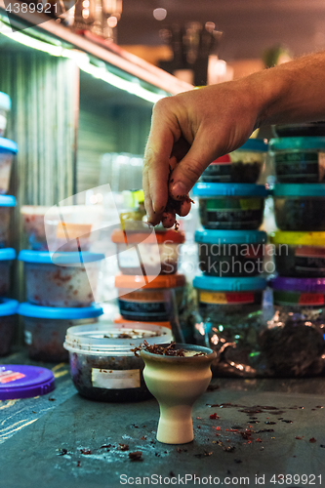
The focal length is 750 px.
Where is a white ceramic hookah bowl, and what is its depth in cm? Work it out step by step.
Pixel: (178, 388)
Opposite edges: (171, 443), (182, 344)
Span in pixels = sqrt((182 - 171)**2 + (443 - 344)**2) = 100 px
True span ~ 9.5 cm
Depth = focal length * true span / span in pixels = 750 * 9.5 / 100 = 71.2 cm
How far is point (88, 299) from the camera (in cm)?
104.4
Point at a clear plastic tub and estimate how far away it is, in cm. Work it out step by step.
Pixel: (111, 359)
Opposite edges: (71, 374), (171, 337)
Span in pixels = sqrt((171 - 71)**2 + (374 - 337)**2) = 107 px
True span ~ 12.1 cm
Depth = focal length * true span / span in pixels = 750 * 12.1 / 107 = 84.8 cm
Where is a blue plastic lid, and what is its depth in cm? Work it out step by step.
Pixel: (59, 257)
Opposite edges: (18, 257), (103, 258)
Span in pixels = sqrt((103 - 18)**2 + (258 - 257)**2) = 85 px
True span ~ 11.6 cm
Depth = focal length * true span / span in pixels = 750 * 11.6 / 85 = 102.4 cm
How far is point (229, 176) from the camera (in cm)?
99.2
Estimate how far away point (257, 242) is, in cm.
99.8
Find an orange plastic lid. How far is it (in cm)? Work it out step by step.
Pixel: (147, 237)
Opposite edges: (111, 237), (184, 237)
Span in pixels = 184 - 111 = 73 px
True span ~ 9.8 cm
Depth = focal length * true span / span in pixels = 750 * 9.8 / 73 = 100.7 cm
